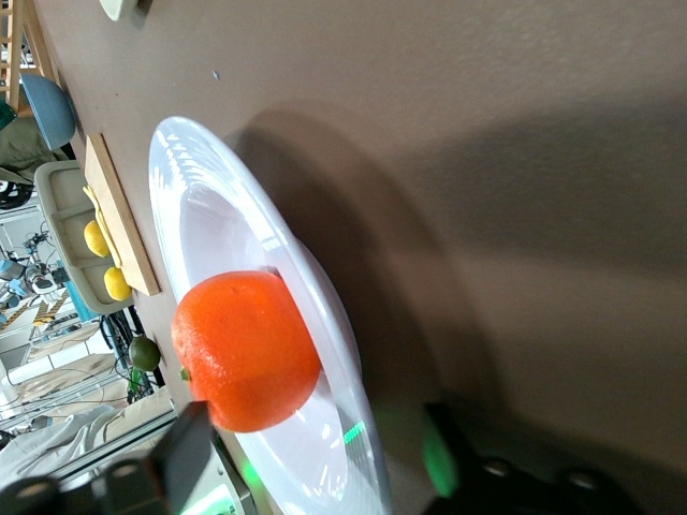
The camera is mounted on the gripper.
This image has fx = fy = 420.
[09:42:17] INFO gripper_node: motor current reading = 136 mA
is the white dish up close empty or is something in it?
it's not empty, there's an orange fruit in it.
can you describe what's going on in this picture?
it's a sideways view of a brownish tabletop, with dark gripper fingers reaching in near some fruit and a white dish. farther back there's a divided tray, a wooden board and a blue bowl. behind the table is a cluttered room that looks like a lab or workshop.
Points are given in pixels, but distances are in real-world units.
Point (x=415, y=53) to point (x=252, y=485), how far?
574 millimetres
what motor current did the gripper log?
136 mA
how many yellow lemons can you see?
there are two yellow lemons.
